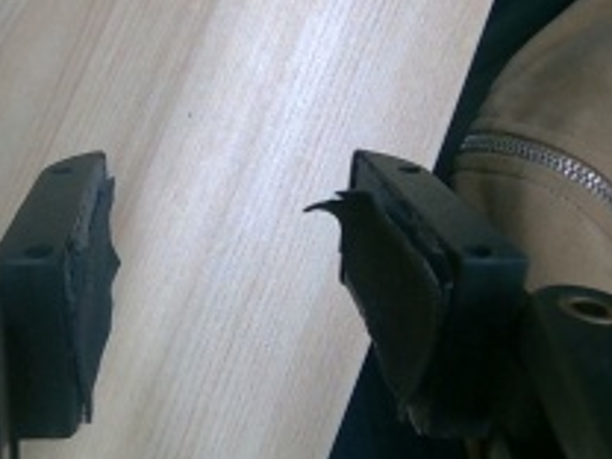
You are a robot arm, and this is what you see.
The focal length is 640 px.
Which is farther out, the surface at 54,272 or the surface at 513,127?
Answer: surface at 513,127
Which is farther out, the surface at 360,404 or the surface at 163,198?
Answer: surface at 360,404
Which is farther out, the surface at 510,375 or the surface at 331,60?
Answer: surface at 331,60
The surface at 283,66 is how far from the camera (inches)? Number only.
Answer: 7.5
Say how far the surface at 283,66 is from the surface at 331,60. Use inches. Number only.
Answer: 0.6
Not the pixel distance, the real one: how far is the surface at 54,272 from the surface at 360,404 (inches)? Number only.
Answer: 8.7
